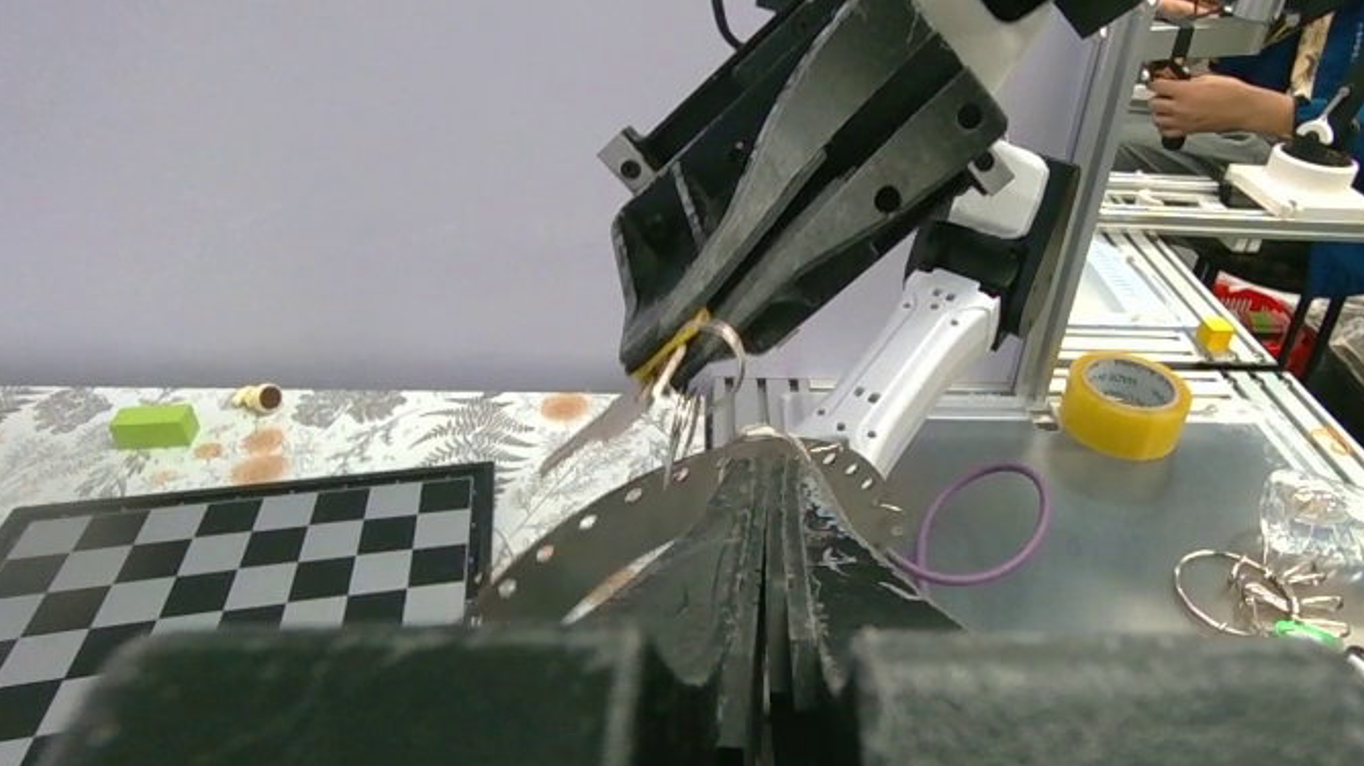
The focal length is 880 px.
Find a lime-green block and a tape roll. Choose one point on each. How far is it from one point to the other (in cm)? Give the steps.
Lime-green block: pixel (160, 425), depth ~ 69.0 cm
Tape roll: pixel (1128, 395), depth ~ 79.4 cm
Offset across the image ~ 80.6 cm
Depth offset = 79.4 - 69.0 = 10.4 cm
Total distance = sqrt(offset across the image**2 + depth offset**2) = sqrt(80.6**2 + 10.4**2) = 81.3 cm
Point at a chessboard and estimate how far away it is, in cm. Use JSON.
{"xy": [358, 548], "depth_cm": 58.9}
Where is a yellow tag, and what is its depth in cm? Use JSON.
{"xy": [689, 329], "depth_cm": 18.9}
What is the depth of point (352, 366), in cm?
78.5
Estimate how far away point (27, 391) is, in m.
0.735
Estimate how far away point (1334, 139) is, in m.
1.273
